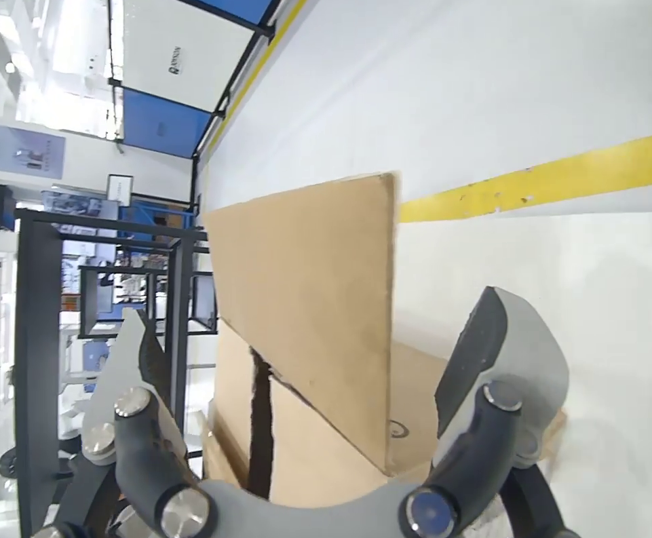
[request] Can you tell how far point (x=650, y=317) is from the camera in millimeters? Number only.
[reply] 181
[request] How far does point (x=347, y=314) lie from the point of view of this shot in millimeters? Number only.
[reply] 134
[request] What's the depth of point (x=445, y=349) in this frame in millimeters? Number only.
[reply] 311
[request] What depth would a depth sensor at the camera report for point (x=144, y=443) in millimeters? Number only.
[reply] 67
[request] nearer the camera? point (x=300, y=218) or point (x=593, y=478)
[reply] point (x=300, y=218)
[request] I want to know how far point (x=651, y=321) is from the camera. Answer in millimeters. Number only.
[reply] 180
[request] Compute the norm of the vector from point (x=347, y=314) to point (x=650, y=317). Answer in millimeters. Number only.
[reply] 188
